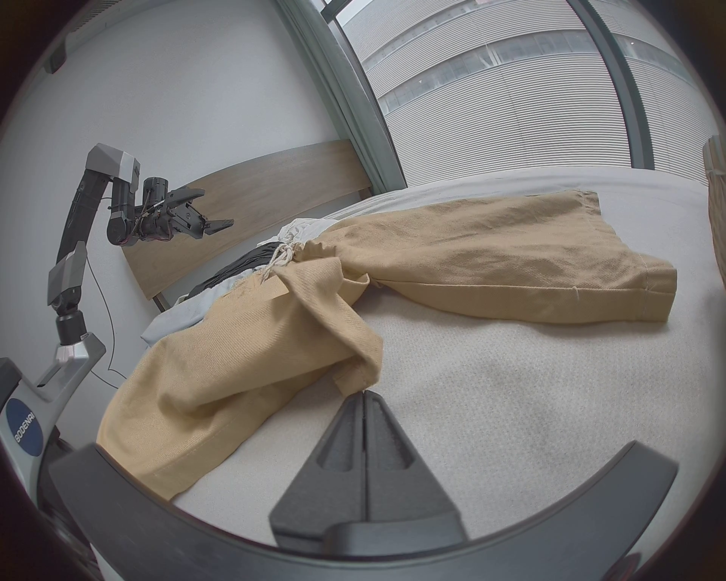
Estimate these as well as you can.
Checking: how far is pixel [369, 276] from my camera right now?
0.131 m
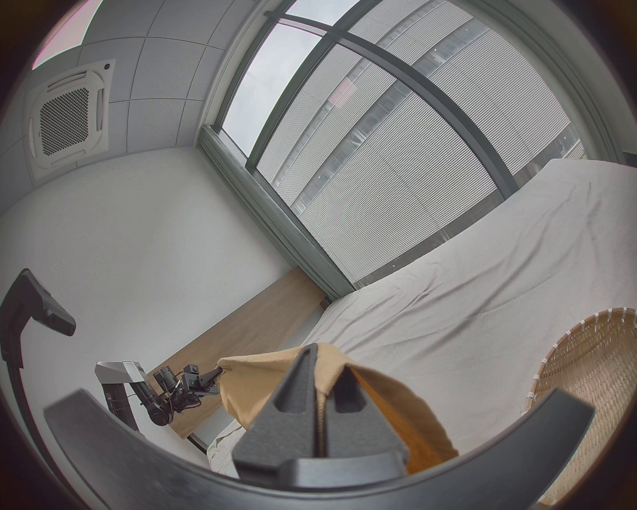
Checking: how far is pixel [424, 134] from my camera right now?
0.815 m
